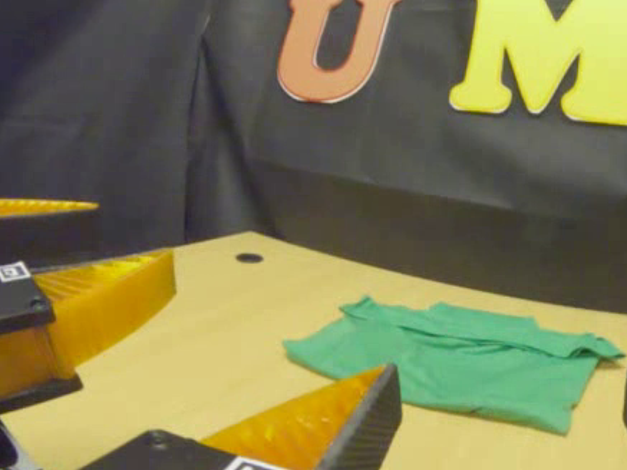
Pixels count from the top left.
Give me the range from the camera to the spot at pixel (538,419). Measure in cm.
39.8 cm

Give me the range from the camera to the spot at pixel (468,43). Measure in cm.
72.3 cm

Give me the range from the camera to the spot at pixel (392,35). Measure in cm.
81.9 cm

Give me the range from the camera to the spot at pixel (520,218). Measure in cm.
69.2 cm

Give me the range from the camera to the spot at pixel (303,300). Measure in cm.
74.2 cm

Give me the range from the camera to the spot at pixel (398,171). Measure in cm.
82.5 cm

